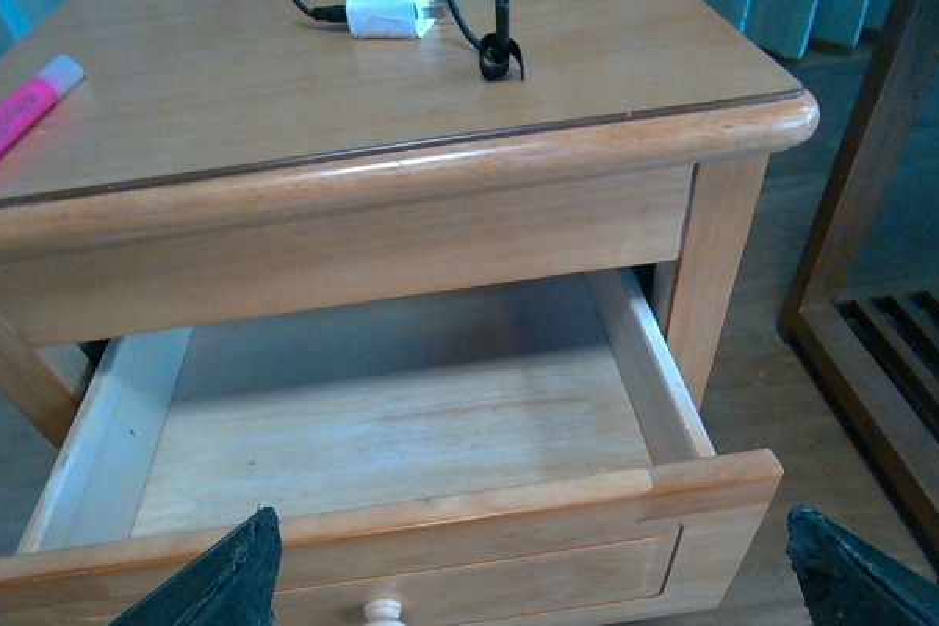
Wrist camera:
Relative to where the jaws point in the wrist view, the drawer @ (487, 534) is twelve centimetres down.
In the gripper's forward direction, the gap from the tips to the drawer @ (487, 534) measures thirteen centimetres.
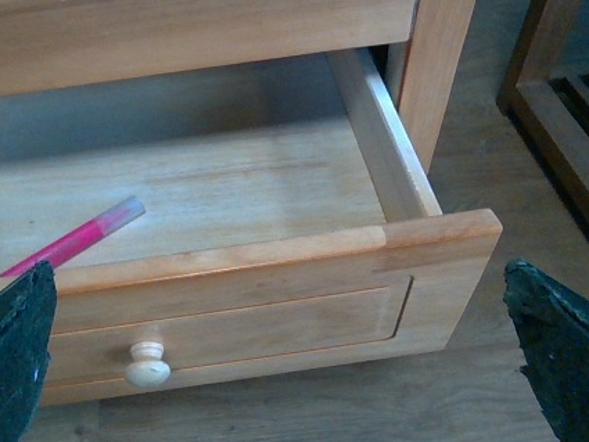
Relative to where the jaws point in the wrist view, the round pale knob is seventeen centimetres down.
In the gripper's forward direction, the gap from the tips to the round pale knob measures twelve centimetres.
